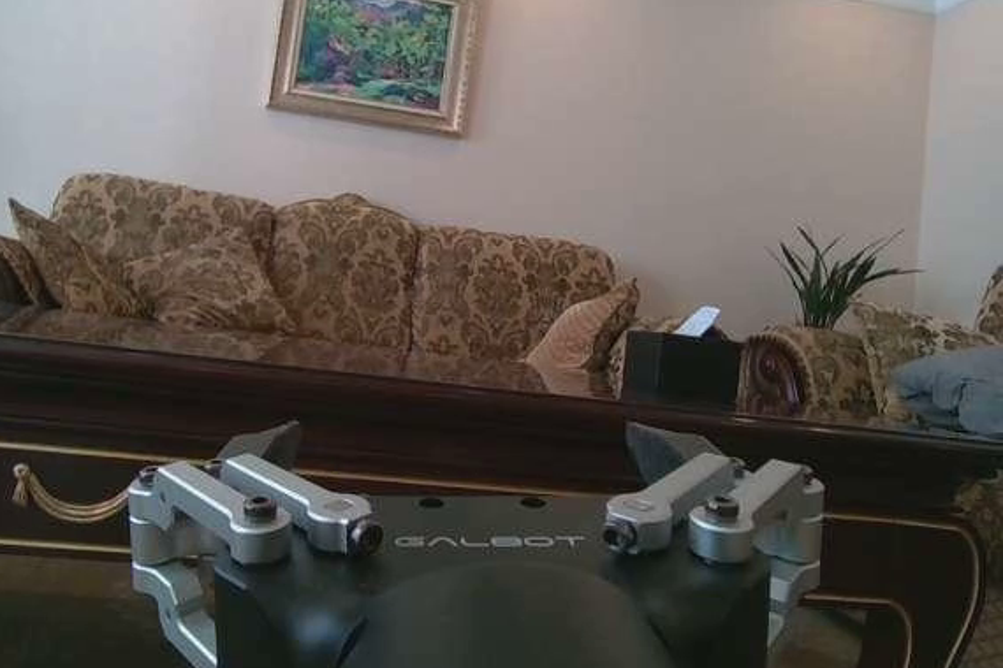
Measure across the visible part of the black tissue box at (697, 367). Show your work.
Actual size ≈ 15.2 cm
Opposite edges: (625, 362), (737, 370)
Size in the image = √((737 − 625)² + (370 − 362)²) = 112 px
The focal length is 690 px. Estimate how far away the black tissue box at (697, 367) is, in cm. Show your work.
Depth = focal length × actual size / size in the image = 690 × 15.2 / 112 = 93.6 cm
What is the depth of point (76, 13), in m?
2.65
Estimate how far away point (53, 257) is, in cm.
187.7
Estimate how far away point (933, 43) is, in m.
3.19
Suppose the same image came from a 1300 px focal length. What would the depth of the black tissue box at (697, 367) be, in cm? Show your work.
Depth = focal length × actual size / size in the image = 1300 × 15.2 / 112 = 176.4 cm
